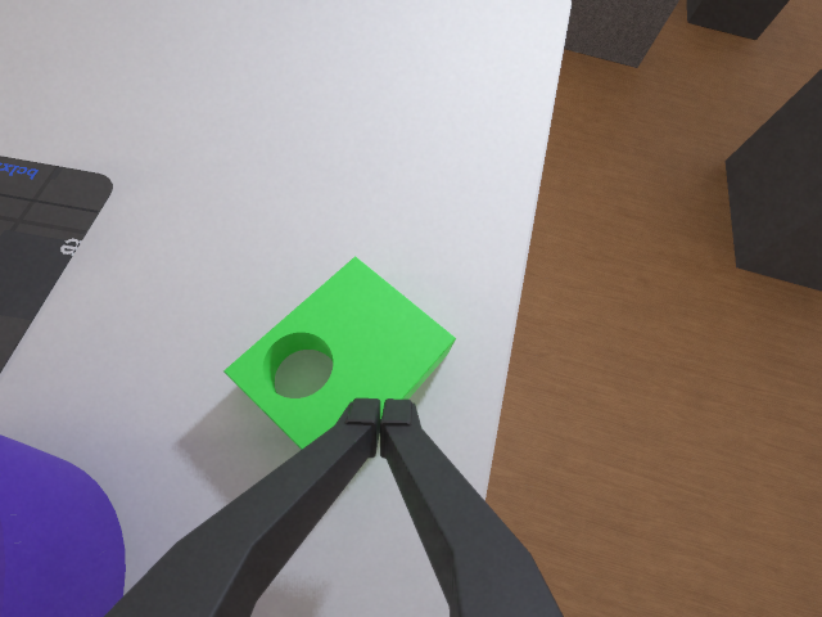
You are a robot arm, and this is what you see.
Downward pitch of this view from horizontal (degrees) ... 64
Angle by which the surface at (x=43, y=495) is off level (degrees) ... 84
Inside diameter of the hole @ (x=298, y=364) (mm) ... 27
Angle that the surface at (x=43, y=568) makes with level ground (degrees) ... 85
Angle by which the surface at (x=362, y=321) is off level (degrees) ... 0
